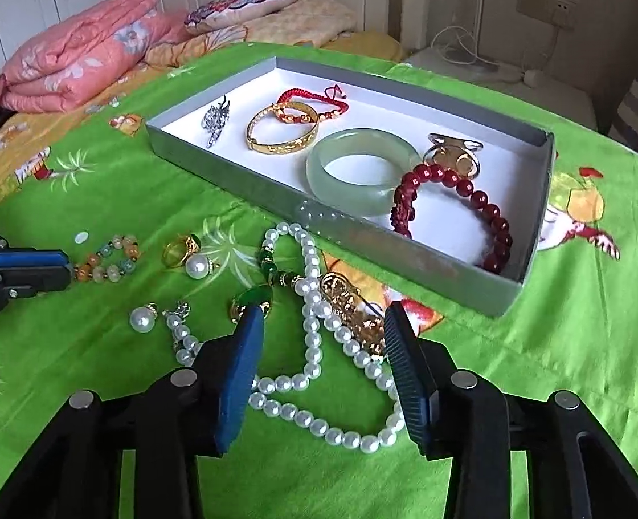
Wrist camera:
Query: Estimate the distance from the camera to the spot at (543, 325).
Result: 158 millimetres
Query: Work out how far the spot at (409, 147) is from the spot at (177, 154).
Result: 173 millimetres
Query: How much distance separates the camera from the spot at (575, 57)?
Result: 655 millimetres
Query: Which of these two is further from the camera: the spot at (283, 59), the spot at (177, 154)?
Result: the spot at (283, 59)
